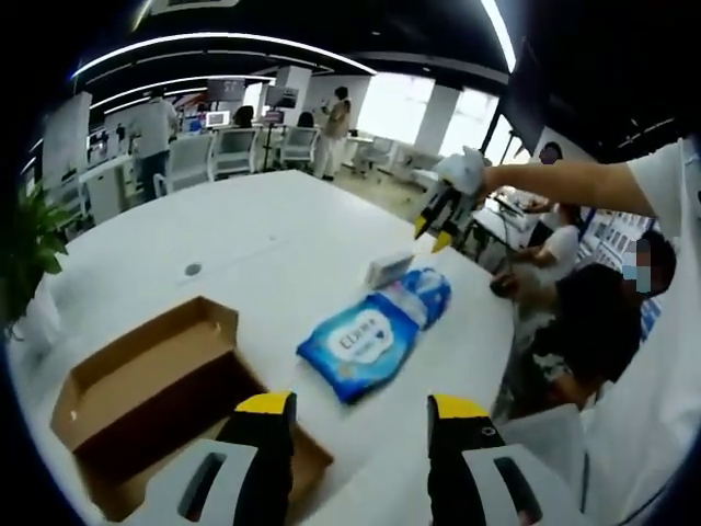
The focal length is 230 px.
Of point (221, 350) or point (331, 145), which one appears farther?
point (331, 145)

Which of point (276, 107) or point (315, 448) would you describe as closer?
point (315, 448)

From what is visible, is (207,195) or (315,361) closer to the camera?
(315,361)

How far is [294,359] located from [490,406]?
1.124 ft

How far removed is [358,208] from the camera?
0.814 meters

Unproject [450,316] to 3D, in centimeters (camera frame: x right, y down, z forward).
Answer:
(19.5, 6.5, 48.2)

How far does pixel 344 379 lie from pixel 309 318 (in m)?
0.144

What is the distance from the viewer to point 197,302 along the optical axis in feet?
0.979

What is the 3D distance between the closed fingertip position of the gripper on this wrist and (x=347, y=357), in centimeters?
19.0

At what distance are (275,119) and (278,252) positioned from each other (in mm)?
3353

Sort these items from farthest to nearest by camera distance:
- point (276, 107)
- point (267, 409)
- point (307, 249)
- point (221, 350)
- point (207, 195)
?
point (276, 107)
point (207, 195)
point (307, 249)
point (221, 350)
point (267, 409)

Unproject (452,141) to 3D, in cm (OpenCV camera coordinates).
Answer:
(176.6, -283.2, 361.8)

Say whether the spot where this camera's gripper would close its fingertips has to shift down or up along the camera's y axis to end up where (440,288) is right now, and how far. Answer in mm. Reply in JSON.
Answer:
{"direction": "up", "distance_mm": 47}

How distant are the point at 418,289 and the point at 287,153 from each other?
2.957m

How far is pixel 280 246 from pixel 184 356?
1.210 feet

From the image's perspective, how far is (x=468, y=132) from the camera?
3.365m

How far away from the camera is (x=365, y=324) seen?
35.6 centimetres

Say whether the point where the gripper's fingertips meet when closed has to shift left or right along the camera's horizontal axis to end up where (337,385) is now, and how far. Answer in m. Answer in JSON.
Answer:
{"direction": "left", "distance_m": 0.029}

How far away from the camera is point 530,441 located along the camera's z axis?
203 mm

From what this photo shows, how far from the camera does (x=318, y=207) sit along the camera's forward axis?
0.748 meters

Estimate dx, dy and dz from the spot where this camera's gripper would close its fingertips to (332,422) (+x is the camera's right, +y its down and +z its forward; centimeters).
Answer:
(-3.7, 12.7, 14.0)

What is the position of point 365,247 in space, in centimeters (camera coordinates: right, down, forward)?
(0.7, -10.6, 61.1)

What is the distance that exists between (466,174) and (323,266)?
1.134ft

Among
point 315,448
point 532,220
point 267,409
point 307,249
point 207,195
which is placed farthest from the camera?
point 532,220

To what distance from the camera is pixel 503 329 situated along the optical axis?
493 millimetres

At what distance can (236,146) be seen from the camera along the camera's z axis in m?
1.772

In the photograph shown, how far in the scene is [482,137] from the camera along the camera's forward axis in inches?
128.65
